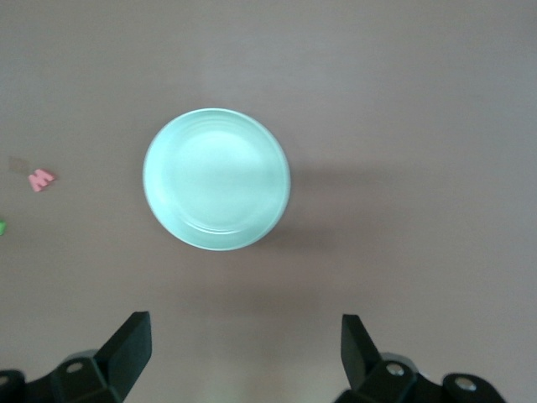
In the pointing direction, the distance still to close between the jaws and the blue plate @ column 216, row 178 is 310 millimetres.
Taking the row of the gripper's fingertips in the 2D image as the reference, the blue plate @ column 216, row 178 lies above it.
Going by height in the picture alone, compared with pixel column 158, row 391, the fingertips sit higher.
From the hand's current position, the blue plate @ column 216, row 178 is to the left.
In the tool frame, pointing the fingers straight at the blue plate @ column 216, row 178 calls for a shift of 63 millimetres left and 59 millimetres up.
